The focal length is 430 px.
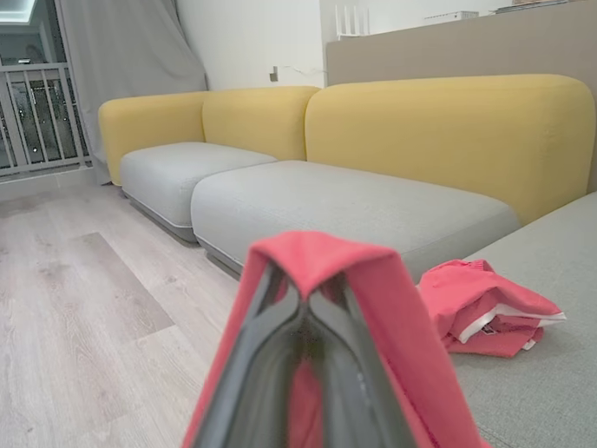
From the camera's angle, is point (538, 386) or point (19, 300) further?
point (19, 300)

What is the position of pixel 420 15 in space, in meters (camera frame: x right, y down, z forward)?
(0.641, -1.106, 2.149)

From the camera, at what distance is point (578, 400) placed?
1.521 feet

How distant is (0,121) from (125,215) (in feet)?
5.60

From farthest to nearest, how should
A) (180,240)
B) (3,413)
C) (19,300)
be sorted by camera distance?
(180,240), (19,300), (3,413)

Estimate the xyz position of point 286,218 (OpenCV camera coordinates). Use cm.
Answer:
(-3.6, -1.9, 124.7)

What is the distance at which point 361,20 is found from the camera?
96.31 inches

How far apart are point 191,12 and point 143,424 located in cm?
352.7

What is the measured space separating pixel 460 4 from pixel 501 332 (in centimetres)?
192.9

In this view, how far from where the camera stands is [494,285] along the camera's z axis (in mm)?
524

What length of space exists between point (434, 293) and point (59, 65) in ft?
12.91

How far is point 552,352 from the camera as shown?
0.53 metres

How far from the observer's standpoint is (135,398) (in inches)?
42.71

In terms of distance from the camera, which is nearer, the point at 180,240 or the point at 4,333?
the point at 4,333

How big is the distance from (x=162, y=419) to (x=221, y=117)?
215.1cm

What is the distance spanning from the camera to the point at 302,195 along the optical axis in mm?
1333

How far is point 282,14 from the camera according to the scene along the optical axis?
2.58m

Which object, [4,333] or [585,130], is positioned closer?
[585,130]

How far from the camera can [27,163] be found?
353.0 centimetres

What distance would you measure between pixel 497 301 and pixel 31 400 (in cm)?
114.3

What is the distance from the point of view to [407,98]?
1.52 meters

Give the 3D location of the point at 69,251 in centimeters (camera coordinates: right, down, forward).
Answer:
(-112.3, 13.1, 212.3)

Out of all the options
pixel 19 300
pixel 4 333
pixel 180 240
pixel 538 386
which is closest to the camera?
pixel 538 386
